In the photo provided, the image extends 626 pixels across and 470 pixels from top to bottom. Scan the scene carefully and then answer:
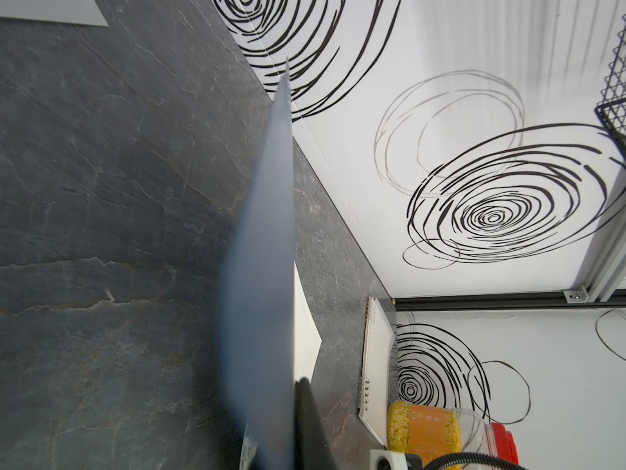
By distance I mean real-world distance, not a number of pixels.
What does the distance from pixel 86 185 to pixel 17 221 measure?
34 mm

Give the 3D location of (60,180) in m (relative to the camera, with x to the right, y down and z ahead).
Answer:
(-0.128, -0.026, 0.123)

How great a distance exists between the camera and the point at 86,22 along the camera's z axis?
0.476ft

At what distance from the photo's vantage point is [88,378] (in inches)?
4.80

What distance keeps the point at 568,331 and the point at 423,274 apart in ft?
1.06

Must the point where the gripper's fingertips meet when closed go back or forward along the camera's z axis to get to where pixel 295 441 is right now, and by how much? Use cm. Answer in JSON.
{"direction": "back", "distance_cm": 3.0}

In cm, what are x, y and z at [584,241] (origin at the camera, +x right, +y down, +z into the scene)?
(49.8, 1.1, 52.4)

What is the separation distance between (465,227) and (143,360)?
560 mm

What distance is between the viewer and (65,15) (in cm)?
13.6

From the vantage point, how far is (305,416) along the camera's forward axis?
0.07 metres

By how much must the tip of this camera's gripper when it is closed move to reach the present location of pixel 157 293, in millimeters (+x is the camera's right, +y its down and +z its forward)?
(-92, -17, 65)

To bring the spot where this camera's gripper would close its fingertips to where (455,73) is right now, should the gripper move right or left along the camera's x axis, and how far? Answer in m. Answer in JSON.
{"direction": "right", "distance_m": 0.175}

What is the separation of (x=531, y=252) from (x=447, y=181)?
27.4 centimetres

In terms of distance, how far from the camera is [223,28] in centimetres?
25.9

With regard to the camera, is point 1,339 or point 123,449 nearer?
point 1,339

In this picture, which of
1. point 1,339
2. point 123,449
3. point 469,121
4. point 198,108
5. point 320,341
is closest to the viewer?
point 1,339

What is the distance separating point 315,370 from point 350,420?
5.21 inches

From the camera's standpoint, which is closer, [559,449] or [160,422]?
[160,422]

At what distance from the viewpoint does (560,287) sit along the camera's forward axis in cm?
64.7

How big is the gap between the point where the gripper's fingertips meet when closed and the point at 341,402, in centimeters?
33.2

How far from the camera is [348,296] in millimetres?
458

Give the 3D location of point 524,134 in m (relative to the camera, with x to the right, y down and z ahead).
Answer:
(0.284, -0.127, 0.379)

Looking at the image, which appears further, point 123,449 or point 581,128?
point 581,128

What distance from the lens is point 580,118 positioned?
0.35 metres

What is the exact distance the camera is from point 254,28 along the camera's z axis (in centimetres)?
30.2

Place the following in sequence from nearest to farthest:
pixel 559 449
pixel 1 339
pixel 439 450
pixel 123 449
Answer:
pixel 1 339
pixel 123 449
pixel 439 450
pixel 559 449

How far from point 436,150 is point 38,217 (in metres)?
0.45
